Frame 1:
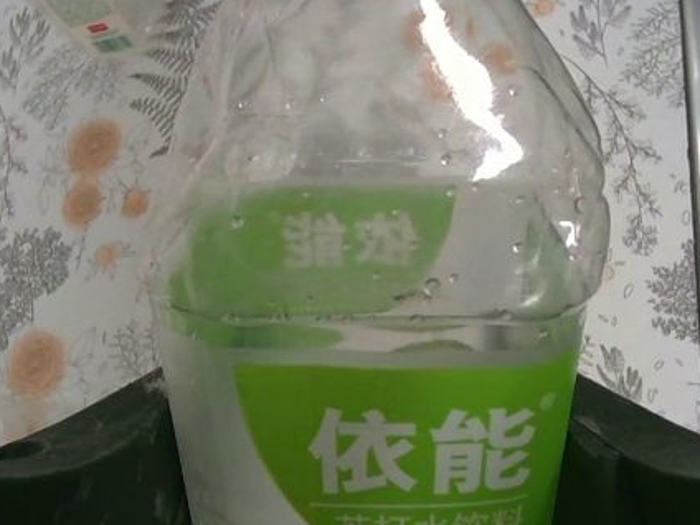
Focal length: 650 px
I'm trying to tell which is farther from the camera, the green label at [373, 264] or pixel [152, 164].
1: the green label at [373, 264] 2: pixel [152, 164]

2

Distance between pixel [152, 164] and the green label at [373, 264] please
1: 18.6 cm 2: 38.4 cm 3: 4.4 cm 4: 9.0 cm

2

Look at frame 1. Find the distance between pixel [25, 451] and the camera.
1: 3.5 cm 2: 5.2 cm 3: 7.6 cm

3

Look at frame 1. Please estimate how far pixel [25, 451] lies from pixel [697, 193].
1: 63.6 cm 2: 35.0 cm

2

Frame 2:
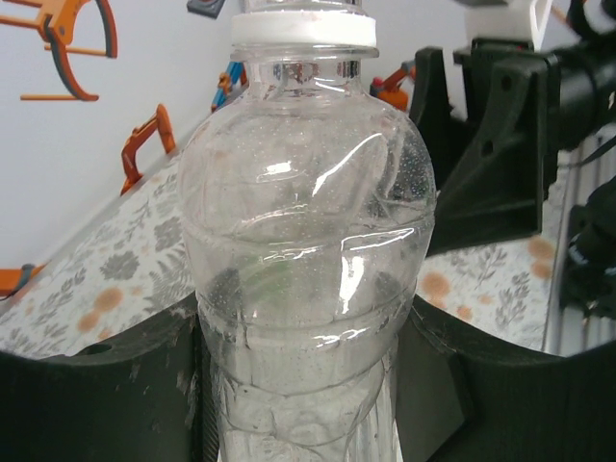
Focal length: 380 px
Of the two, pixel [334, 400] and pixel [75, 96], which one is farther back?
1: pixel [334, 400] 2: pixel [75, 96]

2

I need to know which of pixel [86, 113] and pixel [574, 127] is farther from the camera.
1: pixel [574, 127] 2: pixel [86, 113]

2

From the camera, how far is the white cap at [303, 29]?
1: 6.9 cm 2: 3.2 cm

1

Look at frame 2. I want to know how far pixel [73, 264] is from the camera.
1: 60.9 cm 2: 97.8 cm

1

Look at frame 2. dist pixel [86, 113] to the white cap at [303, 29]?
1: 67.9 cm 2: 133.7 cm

1

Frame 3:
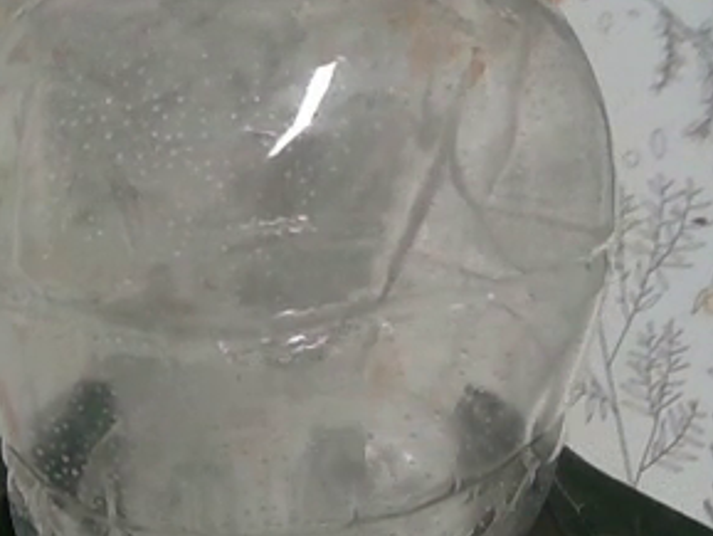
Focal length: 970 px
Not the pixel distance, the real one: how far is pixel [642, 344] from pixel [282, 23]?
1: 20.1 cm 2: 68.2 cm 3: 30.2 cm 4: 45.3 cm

3

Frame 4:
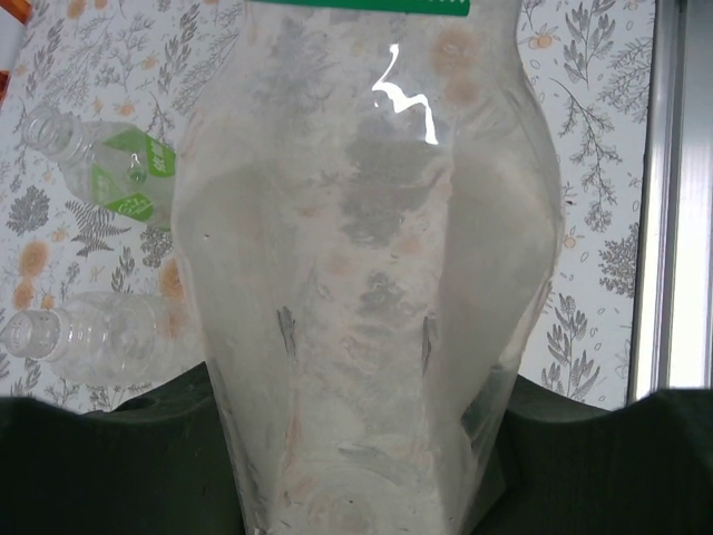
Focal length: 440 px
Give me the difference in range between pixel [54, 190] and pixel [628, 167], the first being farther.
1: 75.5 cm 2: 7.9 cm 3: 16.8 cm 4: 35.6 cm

3

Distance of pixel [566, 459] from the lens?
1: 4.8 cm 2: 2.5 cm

1

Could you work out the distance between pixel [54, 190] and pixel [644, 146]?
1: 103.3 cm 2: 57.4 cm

2

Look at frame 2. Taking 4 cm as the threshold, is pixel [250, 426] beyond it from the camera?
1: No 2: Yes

2

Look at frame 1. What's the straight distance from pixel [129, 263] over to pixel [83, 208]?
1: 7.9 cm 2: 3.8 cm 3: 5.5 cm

3

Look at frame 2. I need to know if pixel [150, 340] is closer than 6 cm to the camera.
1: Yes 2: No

2

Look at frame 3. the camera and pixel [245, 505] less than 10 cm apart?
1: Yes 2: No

1

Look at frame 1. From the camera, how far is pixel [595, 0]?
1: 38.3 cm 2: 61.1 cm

1

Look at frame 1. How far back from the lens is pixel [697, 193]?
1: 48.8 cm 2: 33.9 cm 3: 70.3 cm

2

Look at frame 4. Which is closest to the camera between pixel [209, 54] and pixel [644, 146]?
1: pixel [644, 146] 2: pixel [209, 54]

1

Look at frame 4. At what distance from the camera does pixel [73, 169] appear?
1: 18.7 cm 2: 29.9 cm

2

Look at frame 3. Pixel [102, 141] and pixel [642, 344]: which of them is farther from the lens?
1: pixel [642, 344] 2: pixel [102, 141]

1

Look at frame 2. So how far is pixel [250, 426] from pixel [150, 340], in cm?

3.0 cm

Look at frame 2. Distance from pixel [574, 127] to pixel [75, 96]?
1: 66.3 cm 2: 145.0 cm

1

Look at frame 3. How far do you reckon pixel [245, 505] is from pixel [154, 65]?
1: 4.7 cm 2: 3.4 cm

2

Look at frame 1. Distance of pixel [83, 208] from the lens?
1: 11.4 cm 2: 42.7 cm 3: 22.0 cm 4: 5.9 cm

2

